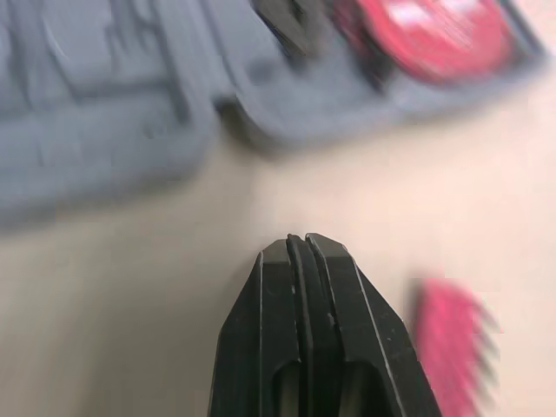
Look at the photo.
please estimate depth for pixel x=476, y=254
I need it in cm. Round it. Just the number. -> 10
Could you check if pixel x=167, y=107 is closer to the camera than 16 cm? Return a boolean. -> true
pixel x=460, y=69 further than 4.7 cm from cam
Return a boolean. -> true
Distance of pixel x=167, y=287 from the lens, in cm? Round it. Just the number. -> 9
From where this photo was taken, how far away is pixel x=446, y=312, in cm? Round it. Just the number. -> 9
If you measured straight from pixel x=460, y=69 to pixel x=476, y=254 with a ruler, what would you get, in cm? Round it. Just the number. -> 6
